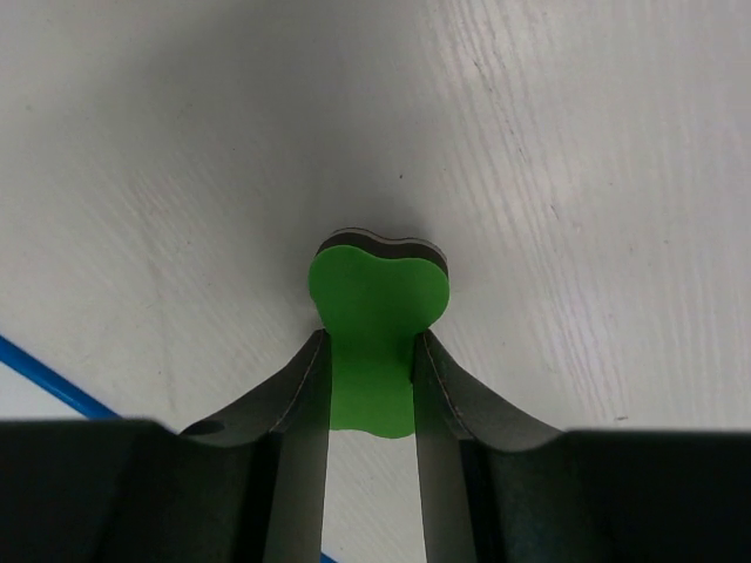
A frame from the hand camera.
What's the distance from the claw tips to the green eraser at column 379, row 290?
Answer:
21 millimeters
